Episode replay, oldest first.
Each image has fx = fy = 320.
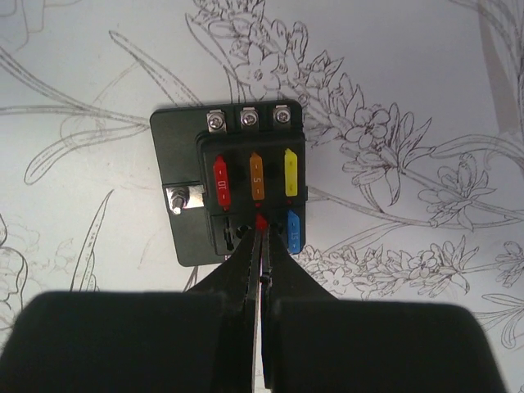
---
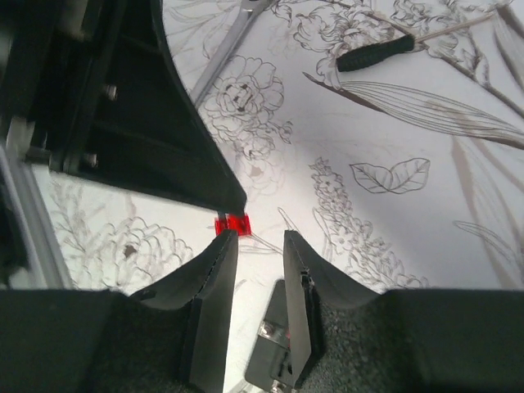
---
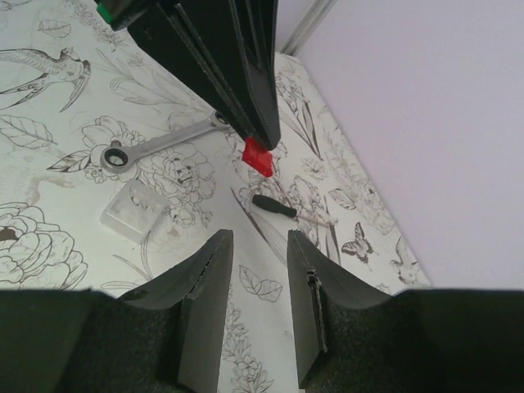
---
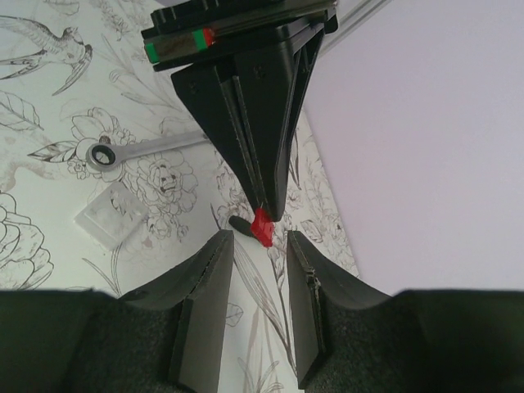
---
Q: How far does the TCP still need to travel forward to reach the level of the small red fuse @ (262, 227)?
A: 0.7 centimeters
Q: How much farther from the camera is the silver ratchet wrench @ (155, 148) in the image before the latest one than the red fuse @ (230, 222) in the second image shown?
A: 25.3 centimeters
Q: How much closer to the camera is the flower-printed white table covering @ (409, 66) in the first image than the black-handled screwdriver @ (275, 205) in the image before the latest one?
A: 32.9 centimeters
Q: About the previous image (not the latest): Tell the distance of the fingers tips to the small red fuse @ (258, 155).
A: 3.8 centimeters
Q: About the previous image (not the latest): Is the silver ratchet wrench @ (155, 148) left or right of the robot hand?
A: left
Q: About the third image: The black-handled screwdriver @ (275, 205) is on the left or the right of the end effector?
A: right
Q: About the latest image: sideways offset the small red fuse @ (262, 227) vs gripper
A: 0.5 centimeters right
